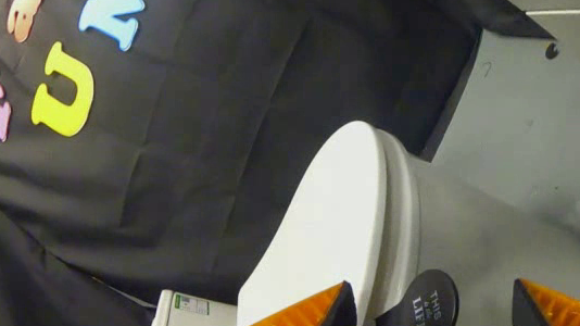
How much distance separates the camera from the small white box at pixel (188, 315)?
559 millimetres
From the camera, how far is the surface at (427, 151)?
1123 millimetres
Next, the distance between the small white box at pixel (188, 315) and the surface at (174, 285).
716 millimetres
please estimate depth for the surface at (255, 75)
1076 millimetres
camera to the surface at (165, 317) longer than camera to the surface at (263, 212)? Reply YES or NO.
NO
